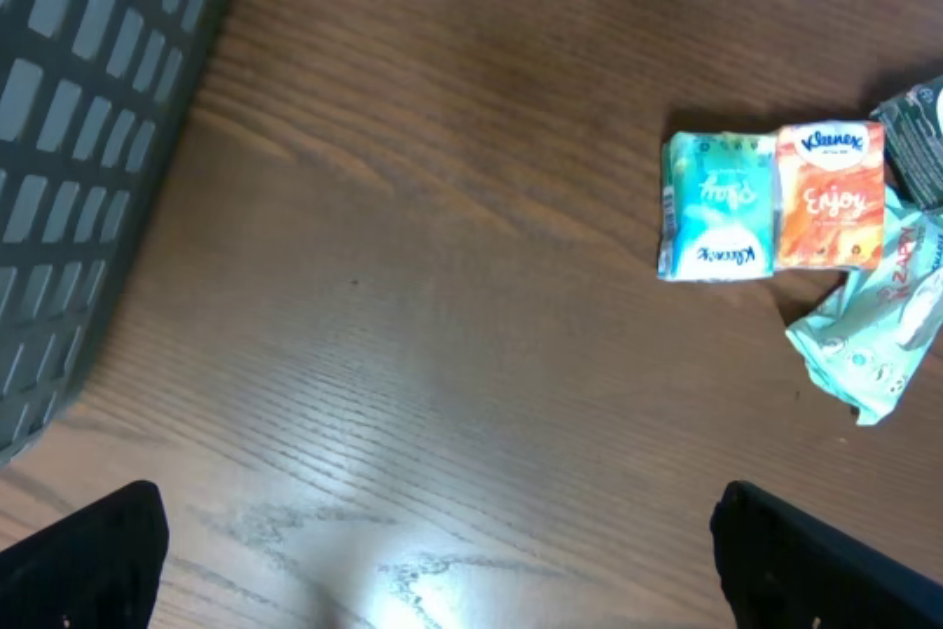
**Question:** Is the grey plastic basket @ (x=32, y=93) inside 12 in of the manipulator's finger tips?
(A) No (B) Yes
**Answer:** (B) Yes

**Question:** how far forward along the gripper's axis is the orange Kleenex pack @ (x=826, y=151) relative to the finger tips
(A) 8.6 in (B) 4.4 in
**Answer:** (A) 8.6 in

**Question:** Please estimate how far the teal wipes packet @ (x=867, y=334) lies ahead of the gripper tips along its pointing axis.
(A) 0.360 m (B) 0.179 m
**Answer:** (B) 0.179 m

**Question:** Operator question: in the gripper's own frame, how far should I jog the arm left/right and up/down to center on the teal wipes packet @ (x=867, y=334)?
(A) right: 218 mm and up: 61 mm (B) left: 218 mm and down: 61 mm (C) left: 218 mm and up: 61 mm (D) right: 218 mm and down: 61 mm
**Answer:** (D) right: 218 mm and down: 61 mm

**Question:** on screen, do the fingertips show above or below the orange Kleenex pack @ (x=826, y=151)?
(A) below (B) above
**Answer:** (A) below

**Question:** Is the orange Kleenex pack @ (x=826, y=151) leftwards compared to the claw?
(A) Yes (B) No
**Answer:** (B) No

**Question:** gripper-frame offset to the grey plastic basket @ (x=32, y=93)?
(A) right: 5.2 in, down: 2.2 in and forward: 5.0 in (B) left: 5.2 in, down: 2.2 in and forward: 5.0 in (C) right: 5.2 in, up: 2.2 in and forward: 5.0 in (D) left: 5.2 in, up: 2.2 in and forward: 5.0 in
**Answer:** (D) left: 5.2 in, up: 2.2 in and forward: 5.0 in

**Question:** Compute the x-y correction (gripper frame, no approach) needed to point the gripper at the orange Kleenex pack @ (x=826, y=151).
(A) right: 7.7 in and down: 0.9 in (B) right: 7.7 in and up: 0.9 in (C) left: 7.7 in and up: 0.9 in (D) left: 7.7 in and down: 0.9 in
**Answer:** (B) right: 7.7 in and up: 0.9 in

